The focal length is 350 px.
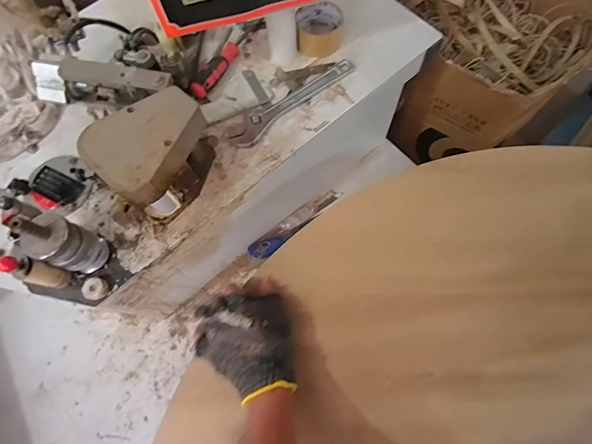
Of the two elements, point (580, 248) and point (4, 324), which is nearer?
point (580, 248)

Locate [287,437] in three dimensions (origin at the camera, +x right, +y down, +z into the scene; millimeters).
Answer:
(-9, 222, 365)

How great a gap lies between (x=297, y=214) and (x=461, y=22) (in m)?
0.595

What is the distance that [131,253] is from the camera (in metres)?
0.518

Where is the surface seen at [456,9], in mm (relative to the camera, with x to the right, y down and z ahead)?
(371, -492, 819)

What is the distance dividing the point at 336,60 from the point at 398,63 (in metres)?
0.106

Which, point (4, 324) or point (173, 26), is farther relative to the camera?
point (4, 324)

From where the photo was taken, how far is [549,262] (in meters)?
0.469

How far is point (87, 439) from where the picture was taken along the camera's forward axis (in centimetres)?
64.5

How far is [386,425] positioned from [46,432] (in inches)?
24.95

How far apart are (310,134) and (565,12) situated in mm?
683

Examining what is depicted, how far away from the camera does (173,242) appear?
1.715ft

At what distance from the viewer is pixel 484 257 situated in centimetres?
47.0

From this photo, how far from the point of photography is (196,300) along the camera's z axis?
2.408 ft

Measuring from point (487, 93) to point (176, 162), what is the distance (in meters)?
0.614

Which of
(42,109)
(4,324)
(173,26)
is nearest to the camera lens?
(173,26)

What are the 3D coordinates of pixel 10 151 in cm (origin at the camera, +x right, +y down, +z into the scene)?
(-46.3, -11.5, 57.4)

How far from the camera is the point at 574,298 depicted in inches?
18.04

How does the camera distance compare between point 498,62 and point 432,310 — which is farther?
point 498,62

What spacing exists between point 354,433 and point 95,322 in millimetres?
570

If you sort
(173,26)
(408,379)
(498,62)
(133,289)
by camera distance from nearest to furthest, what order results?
(408,379), (173,26), (133,289), (498,62)

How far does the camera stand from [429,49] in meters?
0.631

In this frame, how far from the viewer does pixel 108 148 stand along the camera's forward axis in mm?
443
